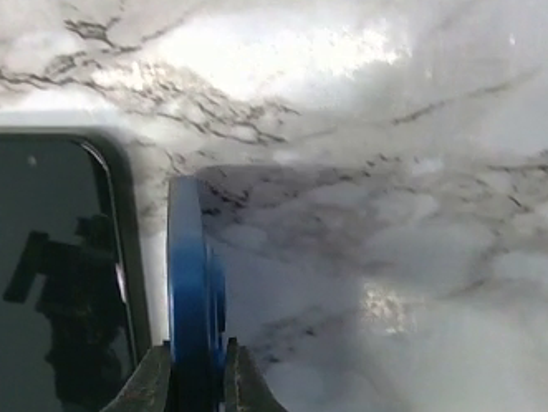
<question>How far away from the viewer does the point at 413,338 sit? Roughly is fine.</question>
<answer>approx. 0.17 m</answer>
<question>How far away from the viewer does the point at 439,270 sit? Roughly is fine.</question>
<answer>approx. 0.16 m</answer>
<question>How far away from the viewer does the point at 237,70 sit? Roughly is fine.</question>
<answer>approx. 0.17 m</answer>
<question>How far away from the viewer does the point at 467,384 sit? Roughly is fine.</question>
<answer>approx. 0.17 m</answer>
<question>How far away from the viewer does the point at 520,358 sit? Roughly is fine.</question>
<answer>approx. 0.16 m</answer>
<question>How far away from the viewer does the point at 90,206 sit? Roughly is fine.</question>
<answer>approx. 0.19 m</answer>
